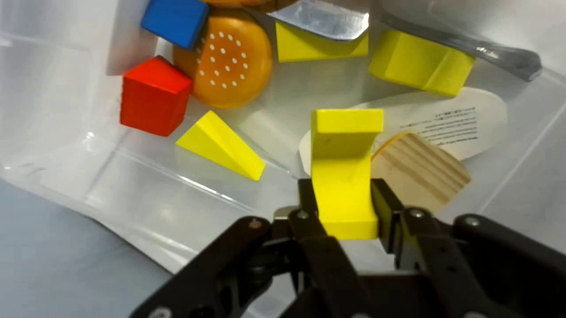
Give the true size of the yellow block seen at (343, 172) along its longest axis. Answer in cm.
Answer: 6.3 cm
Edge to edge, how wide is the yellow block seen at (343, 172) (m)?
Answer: 0.031 m
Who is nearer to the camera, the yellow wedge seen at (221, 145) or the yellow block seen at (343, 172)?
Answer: the yellow block
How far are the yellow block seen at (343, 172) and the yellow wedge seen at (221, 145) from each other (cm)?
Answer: 10.4 cm
